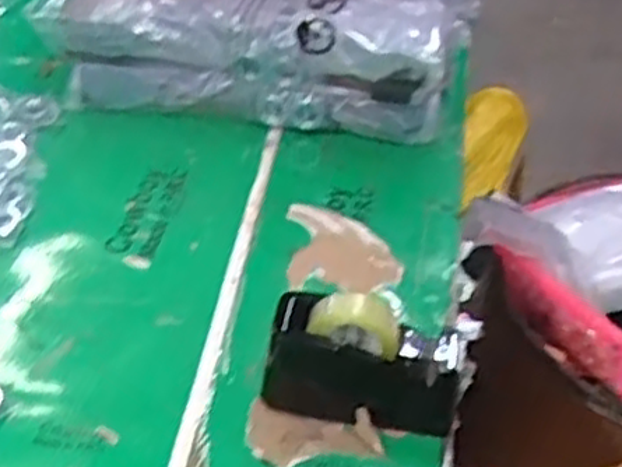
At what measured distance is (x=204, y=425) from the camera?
51.6cm

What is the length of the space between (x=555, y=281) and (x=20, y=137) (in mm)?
473

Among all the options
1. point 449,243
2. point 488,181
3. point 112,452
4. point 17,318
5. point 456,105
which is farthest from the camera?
point 488,181

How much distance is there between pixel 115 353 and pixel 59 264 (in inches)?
3.58

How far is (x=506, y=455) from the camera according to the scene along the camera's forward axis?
822mm

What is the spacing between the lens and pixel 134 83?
717 millimetres

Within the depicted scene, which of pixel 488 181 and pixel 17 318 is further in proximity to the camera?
pixel 488 181

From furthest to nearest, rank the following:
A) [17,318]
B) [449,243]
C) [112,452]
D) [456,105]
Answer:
[456,105] → [449,243] → [17,318] → [112,452]

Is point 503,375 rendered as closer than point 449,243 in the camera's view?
No

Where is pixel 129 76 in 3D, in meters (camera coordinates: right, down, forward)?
(-0.148, -0.128, 0.715)

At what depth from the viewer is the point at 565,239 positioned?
2.628 feet

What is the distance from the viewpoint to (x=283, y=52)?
0.68m

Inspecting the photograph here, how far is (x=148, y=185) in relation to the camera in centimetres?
67.4

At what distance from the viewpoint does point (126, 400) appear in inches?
20.75

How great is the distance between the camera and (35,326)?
567 mm

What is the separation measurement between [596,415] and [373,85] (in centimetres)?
34.7

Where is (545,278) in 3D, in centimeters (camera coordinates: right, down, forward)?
(21.1, 4.1, 79.7)

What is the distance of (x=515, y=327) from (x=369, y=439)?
35.8 cm

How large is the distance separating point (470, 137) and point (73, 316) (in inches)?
28.42

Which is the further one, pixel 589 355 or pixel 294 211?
pixel 589 355

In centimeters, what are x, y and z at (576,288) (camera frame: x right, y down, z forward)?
(23.4, 4.9, 78.1)

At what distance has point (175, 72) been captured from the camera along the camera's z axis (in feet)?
2.32

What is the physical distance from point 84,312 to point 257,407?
5.48 inches
